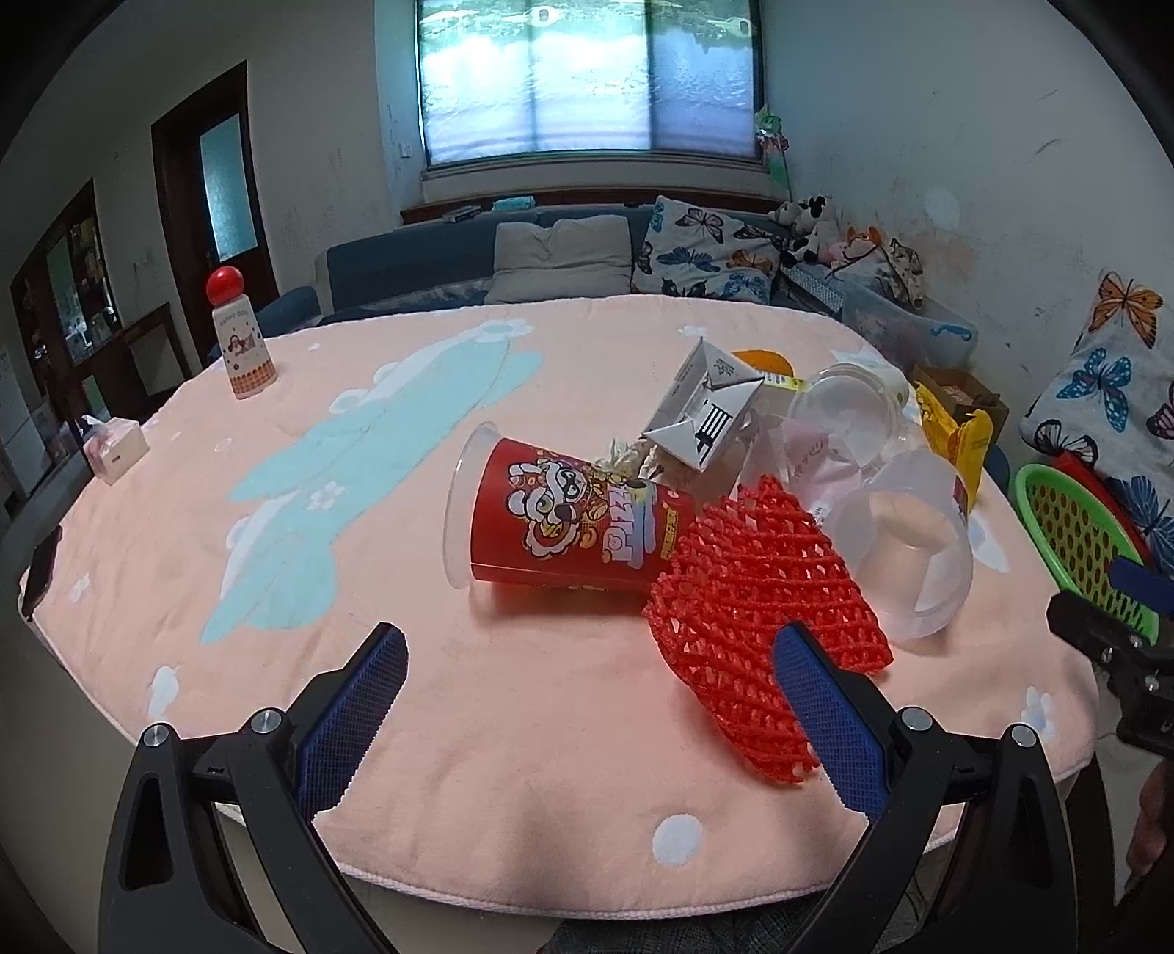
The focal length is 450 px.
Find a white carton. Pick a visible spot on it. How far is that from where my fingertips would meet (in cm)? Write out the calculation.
Where the fingertips would meet: at (585, 616), depth ≈ 13.1 cm
White carton: at (703, 409), depth ≈ 23.0 cm
Ahead = object depth - fingertip depth = 23.0 - 13.1 = 9.9 cm
Right of the fingertips ≈ 6.2 cm
Down from the fingertips ≈ -8.2 cm
Straight-line distance = √(ahead² + right² + down²) = √(9.9² + 6.2² + (-8.2)²) = 14.3 cm
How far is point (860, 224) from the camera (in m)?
1.358
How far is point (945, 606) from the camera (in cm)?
17.9
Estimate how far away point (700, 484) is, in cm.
24.4
